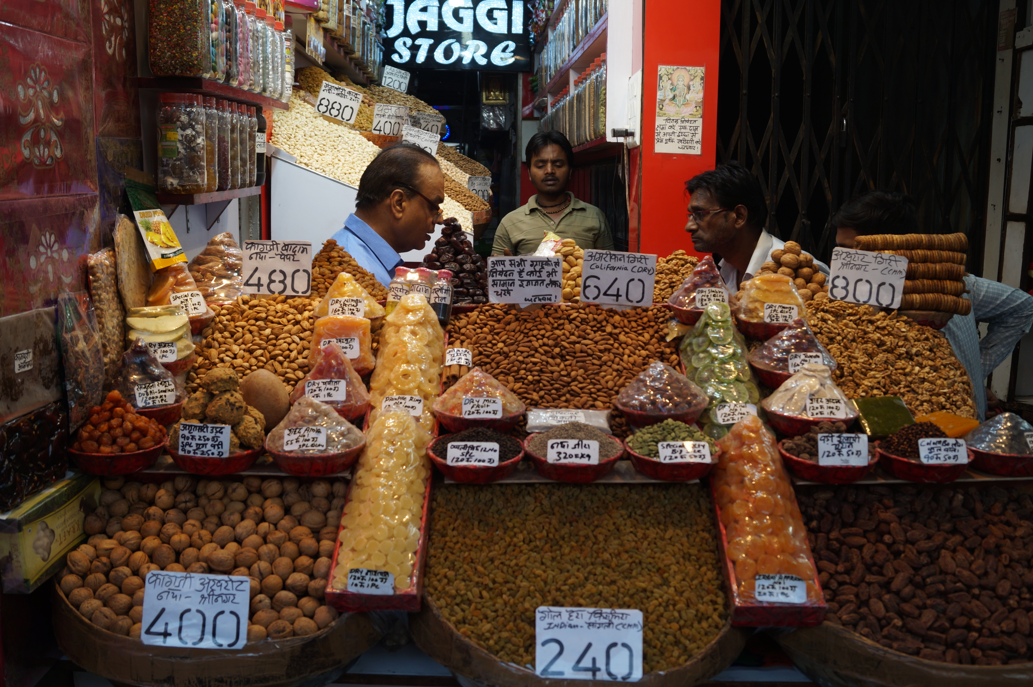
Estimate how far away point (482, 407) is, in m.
1.752
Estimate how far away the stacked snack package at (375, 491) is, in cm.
156.2
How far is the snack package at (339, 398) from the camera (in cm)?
184.0
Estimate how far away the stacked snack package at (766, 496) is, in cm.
156.2
